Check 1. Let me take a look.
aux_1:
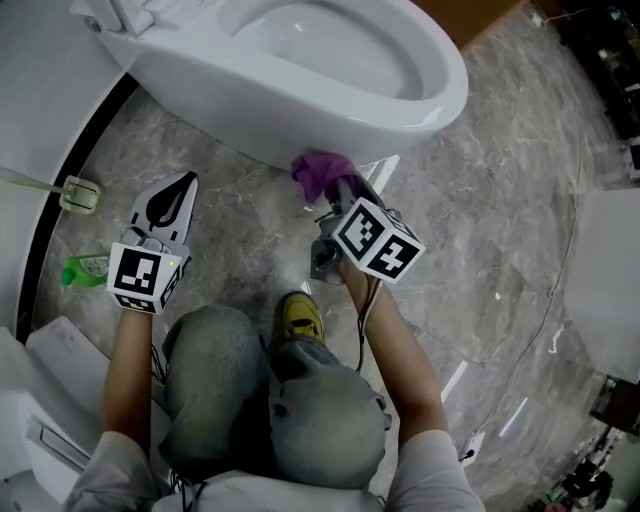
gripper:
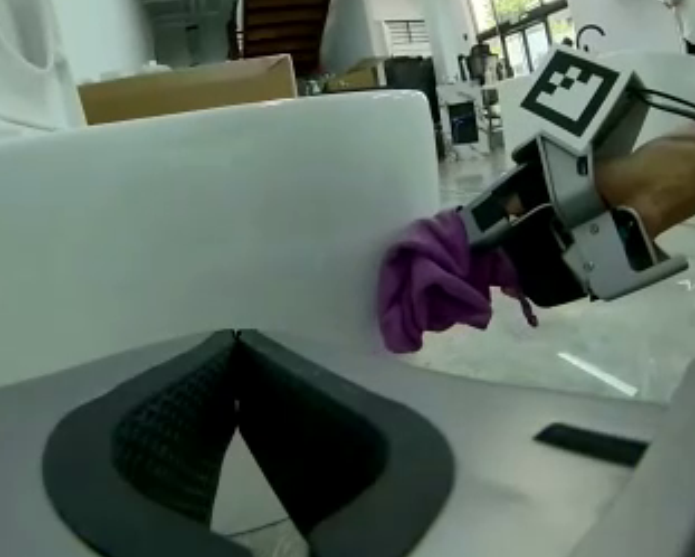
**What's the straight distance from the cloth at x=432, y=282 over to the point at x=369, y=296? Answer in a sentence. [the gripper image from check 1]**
Measured in 3D, the distance from the cloth at x=432, y=282 to the point at x=369, y=296 is 5.1 centimetres.

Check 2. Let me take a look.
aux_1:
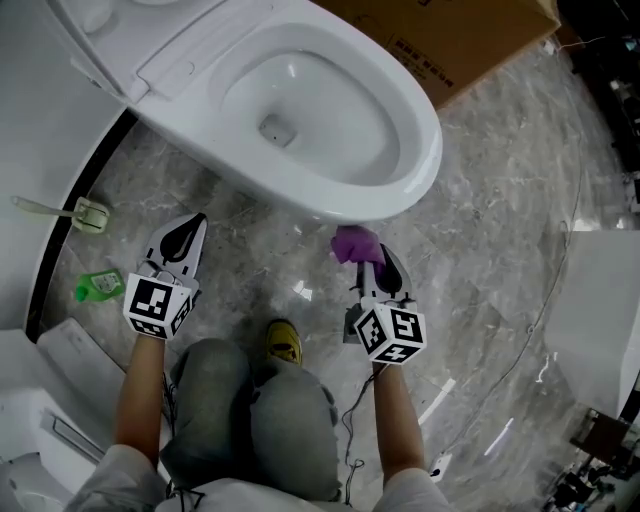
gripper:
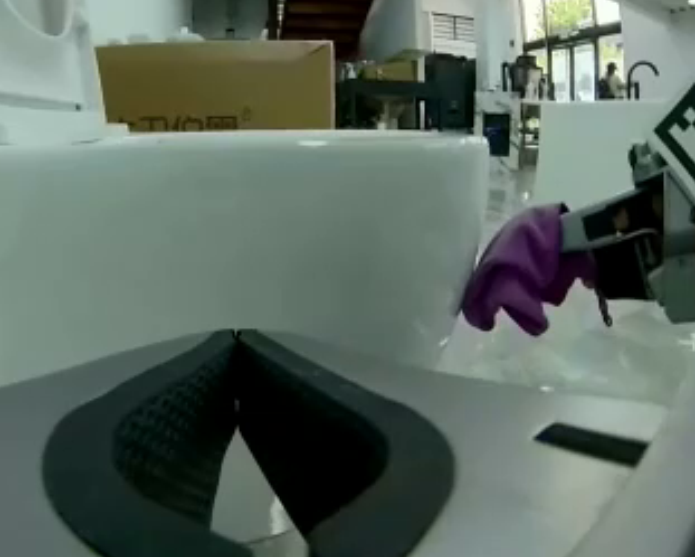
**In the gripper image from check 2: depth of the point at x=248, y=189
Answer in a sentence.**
The point at x=248, y=189 is at a depth of 16.5 centimetres.

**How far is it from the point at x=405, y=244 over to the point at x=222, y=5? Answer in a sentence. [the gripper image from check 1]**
The distance of the point at x=405, y=244 from the point at x=222, y=5 is about 435.4 centimetres.

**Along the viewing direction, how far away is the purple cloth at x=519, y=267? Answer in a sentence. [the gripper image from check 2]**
The purple cloth at x=519, y=267 sits 28.6 centimetres from the camera.

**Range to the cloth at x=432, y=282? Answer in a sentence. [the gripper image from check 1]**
The estimated depth of the cloth at x=432, y=282 from the camera is 27.3 centimetres.

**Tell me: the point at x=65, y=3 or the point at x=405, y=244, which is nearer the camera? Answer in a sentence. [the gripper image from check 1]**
In the comparison between the point at x=65, y=3 and the point at x=405, y=244, the closer to the camera is the point at x=405, y=244.

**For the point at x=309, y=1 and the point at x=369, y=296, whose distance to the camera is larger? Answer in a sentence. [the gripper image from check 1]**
Of the point at x=309, y=1 and the point at x=369, y=296, the more remote from the camera is the point at x=309, y=1.

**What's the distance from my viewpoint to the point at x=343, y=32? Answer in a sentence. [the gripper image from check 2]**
The z-distance from the camera to the point at x=343, y=32 is 396.6 centimetres.

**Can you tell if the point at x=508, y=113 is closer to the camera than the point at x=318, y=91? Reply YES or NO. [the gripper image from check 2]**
NO

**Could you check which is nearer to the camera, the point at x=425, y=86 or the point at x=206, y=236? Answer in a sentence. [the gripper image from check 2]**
Of the point at x=425, y=86 and the point at x=206, y=236, the lower depth value goes to the point at x=206, y=236.

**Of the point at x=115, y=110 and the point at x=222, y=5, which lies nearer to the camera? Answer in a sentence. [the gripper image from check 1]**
Between the point at x=115, y=110 and the point at x=222, y=5, the one that comes first in depth is the point at x=115, y=110.

